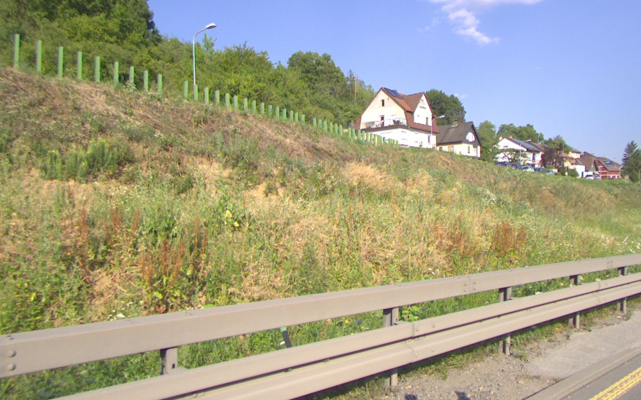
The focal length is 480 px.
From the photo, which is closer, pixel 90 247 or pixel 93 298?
pixel 93 298

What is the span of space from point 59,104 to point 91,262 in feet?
23.3

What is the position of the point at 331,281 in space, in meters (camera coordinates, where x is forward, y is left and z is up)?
(7.37, -0.17, -1.21)

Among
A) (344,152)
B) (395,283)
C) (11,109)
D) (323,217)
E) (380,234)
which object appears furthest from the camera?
(344,152)

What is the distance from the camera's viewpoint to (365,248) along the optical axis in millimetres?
8937

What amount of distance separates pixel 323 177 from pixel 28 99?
26.0ft

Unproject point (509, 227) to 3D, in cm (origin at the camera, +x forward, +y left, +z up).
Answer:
(1171, -451, -65)

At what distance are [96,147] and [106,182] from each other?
71cm

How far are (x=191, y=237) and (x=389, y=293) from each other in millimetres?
3416

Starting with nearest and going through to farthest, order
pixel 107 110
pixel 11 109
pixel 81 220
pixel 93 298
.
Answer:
pixel 93 298, pixel 81 220, pixel 11 109, pixel 107 110

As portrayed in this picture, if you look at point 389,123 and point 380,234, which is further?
point 389,123

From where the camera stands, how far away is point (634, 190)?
77323 mm

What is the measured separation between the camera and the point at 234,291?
627 cm

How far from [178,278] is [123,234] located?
1.01 m

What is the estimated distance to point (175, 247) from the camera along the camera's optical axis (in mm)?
5618

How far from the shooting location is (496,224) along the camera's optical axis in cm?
1194

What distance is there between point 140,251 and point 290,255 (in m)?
2.13

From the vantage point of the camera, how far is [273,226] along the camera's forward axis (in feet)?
25.9

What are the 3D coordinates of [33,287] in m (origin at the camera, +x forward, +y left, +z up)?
(4.86, 2.98, -0.88)

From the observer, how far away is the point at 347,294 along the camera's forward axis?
292 inches

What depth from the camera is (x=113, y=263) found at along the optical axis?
569 cm

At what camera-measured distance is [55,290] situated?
4.99m

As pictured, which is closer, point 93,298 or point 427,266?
point 93,298
